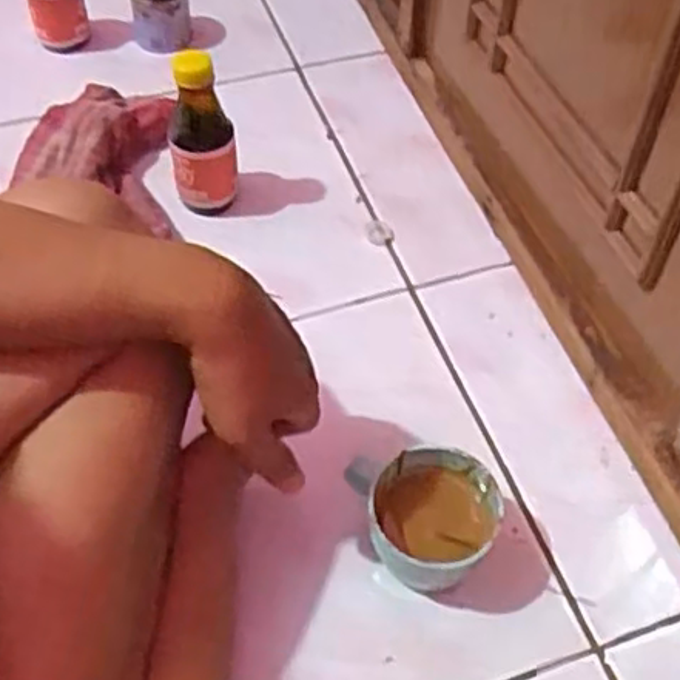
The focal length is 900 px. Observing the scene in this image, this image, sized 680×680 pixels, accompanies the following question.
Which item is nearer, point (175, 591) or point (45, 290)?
point (45, 290)

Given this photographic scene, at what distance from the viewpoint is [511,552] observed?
590 millimetres

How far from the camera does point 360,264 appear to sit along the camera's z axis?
754 mm

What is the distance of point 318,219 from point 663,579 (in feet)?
1.315

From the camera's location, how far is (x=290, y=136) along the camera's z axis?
0.854 m

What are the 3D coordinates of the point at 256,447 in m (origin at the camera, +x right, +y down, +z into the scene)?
(-0.045, 0.059, 0.497)

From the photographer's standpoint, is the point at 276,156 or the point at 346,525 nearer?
the point at 346,525

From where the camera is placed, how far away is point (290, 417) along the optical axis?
513 millimetres

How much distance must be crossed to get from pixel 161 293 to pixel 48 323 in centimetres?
5.6

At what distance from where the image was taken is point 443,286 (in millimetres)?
734

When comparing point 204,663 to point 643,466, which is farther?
point 643,466

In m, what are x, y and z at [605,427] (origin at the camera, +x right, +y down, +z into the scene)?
(0.189, 0.063, 0.645)

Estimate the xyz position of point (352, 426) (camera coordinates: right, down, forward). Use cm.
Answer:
(0.9, 6.1, 64.4)

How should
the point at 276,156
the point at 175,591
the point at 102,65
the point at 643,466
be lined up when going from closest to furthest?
the point at 175,591, the point at 643,466, the point at 276,156, the point at 102,65

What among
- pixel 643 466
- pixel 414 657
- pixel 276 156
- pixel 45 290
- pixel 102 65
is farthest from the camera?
pixel 102 65

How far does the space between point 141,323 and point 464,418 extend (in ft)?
0.967

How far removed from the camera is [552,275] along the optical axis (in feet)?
2.331

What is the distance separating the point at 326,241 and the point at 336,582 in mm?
307

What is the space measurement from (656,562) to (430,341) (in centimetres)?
22.8

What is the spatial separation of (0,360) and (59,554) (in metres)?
0.098

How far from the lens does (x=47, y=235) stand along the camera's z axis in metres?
0.441

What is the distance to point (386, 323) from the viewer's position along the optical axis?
0.714m

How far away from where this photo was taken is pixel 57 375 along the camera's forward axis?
1.497 ft
